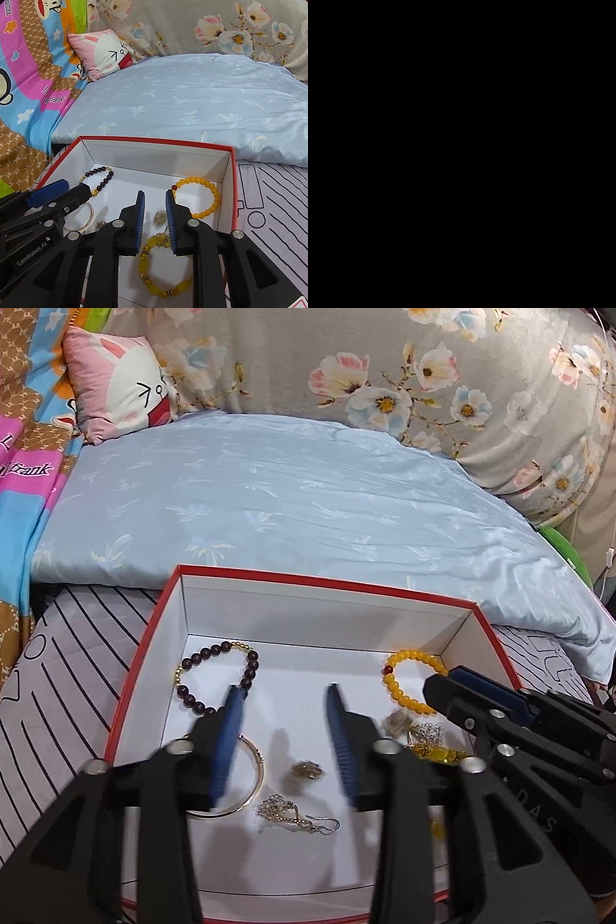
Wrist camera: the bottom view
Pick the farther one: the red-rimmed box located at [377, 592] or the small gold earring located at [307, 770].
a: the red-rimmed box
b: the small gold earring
a
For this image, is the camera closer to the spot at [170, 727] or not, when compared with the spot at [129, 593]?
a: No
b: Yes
b
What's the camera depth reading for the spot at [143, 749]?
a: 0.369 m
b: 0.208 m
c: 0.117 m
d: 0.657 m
c
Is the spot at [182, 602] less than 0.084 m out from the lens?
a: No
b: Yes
a
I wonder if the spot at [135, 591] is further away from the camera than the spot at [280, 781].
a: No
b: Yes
b
